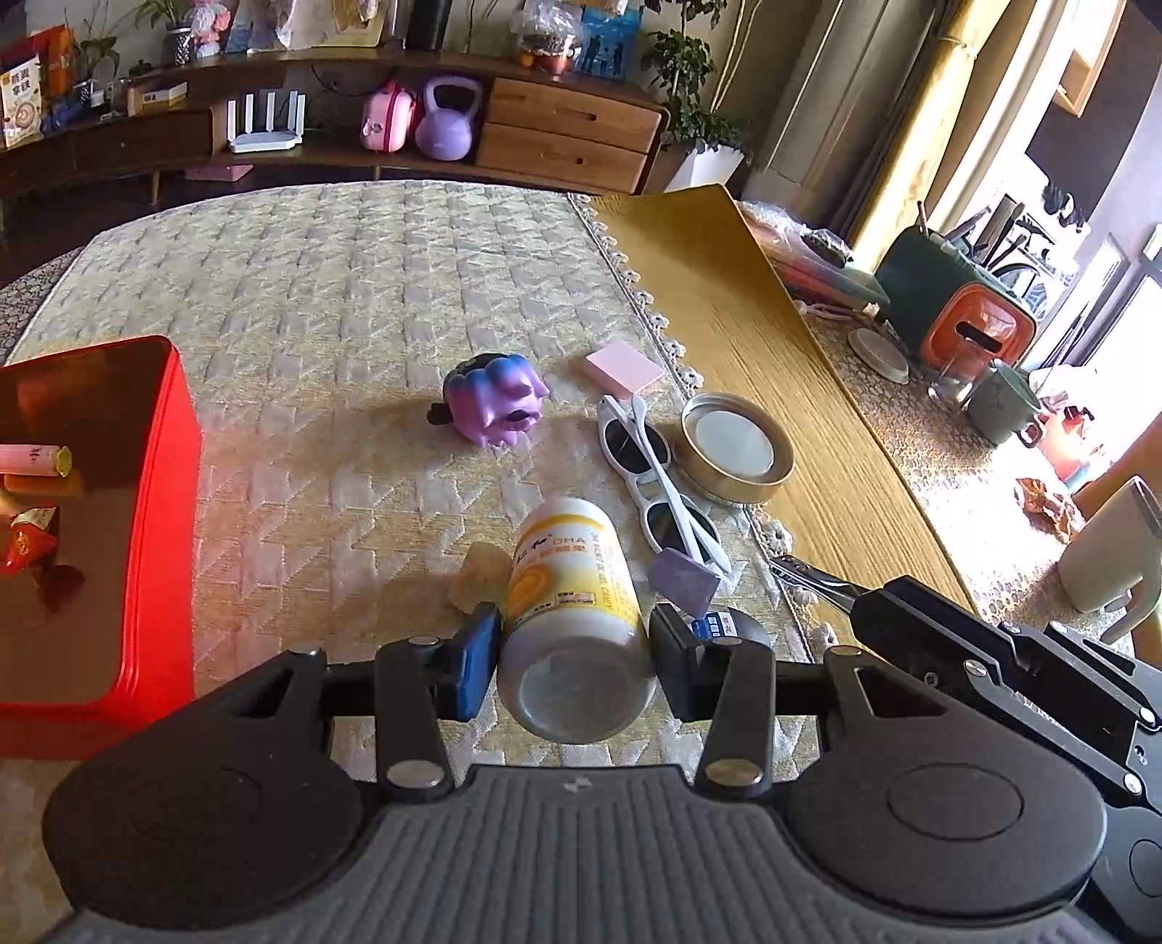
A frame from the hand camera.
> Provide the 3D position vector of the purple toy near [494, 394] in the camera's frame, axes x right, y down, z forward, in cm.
(-4.0, -4.4, 26.2)
